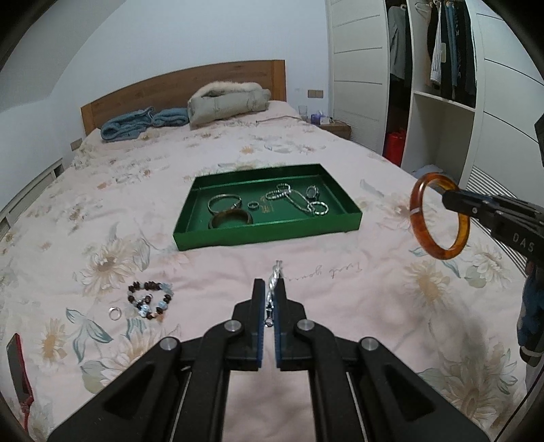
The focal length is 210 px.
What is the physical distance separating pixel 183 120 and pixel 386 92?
1419 millimetres

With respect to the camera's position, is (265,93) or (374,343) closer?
(374,343)

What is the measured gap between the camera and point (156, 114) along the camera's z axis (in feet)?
3.774

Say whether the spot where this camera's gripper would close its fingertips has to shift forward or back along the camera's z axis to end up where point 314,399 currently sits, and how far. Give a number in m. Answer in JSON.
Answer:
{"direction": "back", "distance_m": 0.083}

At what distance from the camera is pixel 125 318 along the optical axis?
205 mm

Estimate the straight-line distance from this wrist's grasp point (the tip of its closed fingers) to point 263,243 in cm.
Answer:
18.3

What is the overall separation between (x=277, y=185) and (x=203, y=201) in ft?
0.540

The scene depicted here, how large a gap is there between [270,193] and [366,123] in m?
1.434

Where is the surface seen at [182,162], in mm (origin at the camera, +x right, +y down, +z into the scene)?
(-298, -231, 649)

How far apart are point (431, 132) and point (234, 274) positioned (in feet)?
5.581

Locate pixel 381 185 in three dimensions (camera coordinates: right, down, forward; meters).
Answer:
(0.271, -0.106, 0.445)

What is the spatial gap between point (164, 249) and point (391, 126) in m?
1.636

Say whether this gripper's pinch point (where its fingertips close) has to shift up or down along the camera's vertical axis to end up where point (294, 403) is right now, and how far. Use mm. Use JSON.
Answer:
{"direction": "down", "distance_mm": 125}

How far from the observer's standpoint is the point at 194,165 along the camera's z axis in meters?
0.602

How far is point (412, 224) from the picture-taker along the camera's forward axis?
133 millimetres

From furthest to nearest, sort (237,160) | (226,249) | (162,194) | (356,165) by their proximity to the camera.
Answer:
(237,160)
(356,165)
(162,194)
(226,249)

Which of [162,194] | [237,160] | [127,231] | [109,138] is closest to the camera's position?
[127,231]

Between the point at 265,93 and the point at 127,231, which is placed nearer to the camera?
the point at 127,231

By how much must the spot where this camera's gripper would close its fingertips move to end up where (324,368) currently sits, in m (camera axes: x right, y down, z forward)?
(0.018, 0.010, -0.075)

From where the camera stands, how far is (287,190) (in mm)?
429

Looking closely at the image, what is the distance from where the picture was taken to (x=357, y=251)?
0.950 ft

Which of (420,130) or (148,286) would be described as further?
(420,130)

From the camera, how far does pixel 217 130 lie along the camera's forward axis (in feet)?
3.339

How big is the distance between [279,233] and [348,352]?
0.250 m

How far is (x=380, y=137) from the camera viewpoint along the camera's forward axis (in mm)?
1279

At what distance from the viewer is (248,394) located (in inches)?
5.88

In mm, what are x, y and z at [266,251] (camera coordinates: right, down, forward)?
(-4, 32, 297)
